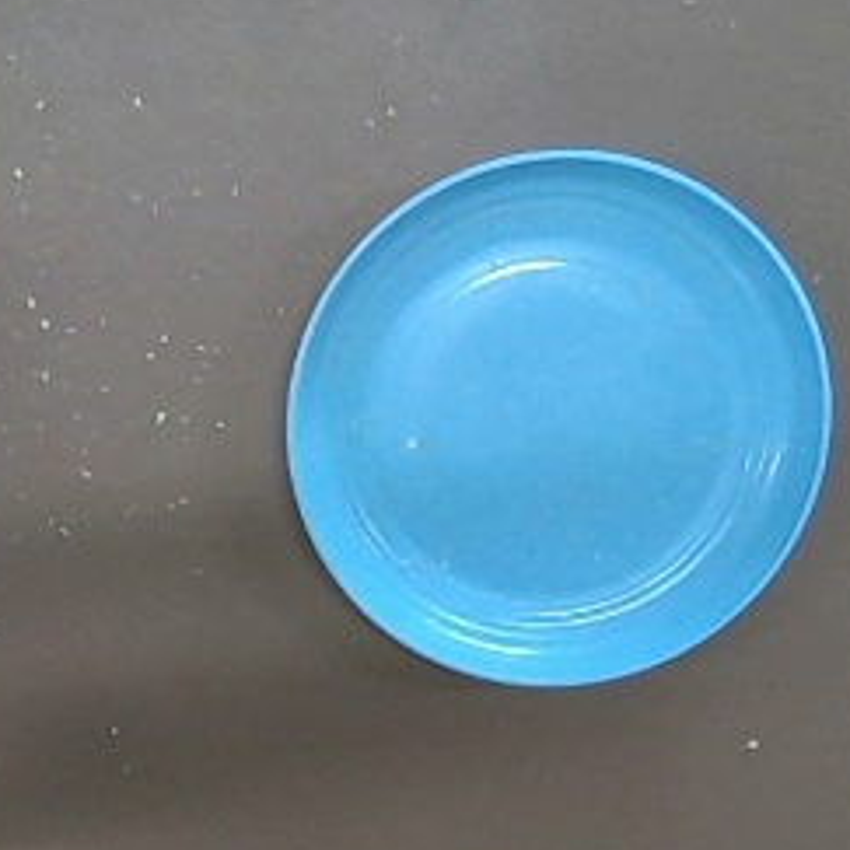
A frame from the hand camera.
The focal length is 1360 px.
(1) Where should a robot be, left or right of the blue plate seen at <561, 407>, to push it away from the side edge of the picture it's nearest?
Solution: right
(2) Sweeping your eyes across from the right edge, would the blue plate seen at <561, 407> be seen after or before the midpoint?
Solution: before
